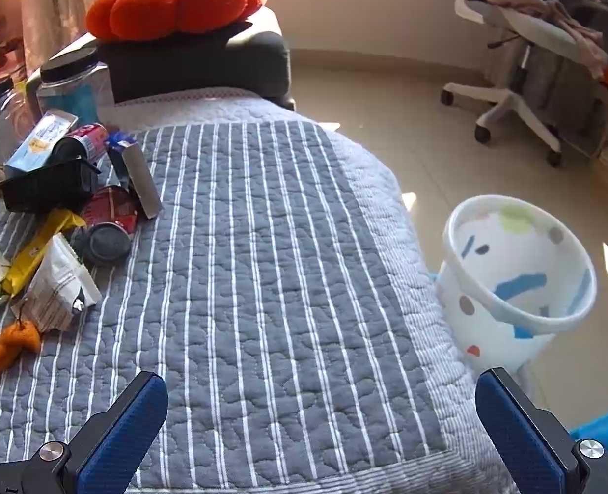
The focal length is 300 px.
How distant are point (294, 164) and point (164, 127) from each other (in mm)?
233

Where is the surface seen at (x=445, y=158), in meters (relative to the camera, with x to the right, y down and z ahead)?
(0.497, -0.319, 1.076)

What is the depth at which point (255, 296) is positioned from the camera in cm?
28.9

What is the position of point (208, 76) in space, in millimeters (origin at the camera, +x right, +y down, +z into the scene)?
(-182, -322, 552)

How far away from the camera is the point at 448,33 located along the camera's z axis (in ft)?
4.45

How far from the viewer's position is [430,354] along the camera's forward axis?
10.09 inches

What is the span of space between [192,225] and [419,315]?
0.816ft

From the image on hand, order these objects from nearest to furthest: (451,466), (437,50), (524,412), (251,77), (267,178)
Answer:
1. (524,412)
2. (451,466)
3. (267,178)
4. (251,77)
5. (437,50)

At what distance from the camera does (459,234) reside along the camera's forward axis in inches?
14.39

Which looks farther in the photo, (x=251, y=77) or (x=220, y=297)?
(x=251, y=77)

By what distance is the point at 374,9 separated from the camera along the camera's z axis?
129.1 cm

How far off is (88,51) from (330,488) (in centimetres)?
57.6

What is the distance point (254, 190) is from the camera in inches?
15.55

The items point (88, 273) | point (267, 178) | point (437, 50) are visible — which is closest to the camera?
point (88, 273)

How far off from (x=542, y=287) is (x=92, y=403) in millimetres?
489

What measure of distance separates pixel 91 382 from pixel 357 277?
0.26 metres

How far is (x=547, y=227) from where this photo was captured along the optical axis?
0.33 m

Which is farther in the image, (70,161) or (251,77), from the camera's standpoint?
(251,77)

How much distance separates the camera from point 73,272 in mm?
247

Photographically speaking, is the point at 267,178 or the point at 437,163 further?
the point at 437,163

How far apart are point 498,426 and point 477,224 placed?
34.0cm

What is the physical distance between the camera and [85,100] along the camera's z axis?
350 millimetres

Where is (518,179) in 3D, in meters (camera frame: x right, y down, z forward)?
(0.812, -0.271, 1.060)
